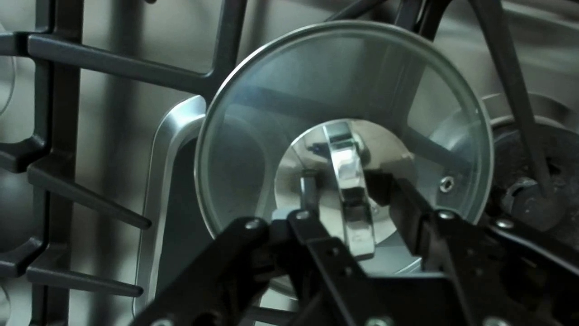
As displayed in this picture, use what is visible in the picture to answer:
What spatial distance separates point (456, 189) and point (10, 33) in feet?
0.88

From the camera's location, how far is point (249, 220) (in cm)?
12.0

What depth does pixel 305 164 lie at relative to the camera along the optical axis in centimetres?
18.6

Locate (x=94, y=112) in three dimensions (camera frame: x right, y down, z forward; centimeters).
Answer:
(-16.1, -4.3, 27.1)

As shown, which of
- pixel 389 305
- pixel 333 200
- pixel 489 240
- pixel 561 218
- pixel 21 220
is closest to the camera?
pixel 389 305

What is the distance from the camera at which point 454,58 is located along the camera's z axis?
10.04 inches

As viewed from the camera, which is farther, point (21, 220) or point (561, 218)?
point (21, 220)

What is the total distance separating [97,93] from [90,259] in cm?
15.6

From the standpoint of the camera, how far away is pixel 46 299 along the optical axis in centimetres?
25.8

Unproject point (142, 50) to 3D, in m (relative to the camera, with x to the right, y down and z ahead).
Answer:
(-0.123, -0.094, 0.274)

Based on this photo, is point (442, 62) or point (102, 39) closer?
point (442, 62)

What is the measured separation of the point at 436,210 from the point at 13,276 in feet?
0.87

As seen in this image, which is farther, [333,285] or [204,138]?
[204,138]

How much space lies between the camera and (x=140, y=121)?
0.27 metres

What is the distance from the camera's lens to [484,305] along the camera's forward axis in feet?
0.24

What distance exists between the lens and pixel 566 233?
251 mm

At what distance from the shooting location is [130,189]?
291mm

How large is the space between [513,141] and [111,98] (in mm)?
307

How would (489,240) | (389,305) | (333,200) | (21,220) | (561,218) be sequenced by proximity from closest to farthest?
(389,305) → (489,240) → (333,200) → (561,218) → (21,220)

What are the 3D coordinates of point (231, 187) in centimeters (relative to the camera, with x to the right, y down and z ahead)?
(-3.7, 1.4, 20.5)

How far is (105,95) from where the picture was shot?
26.8 centimetres

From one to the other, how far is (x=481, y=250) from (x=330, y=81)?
0.399ft

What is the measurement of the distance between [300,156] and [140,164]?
0.17 meters
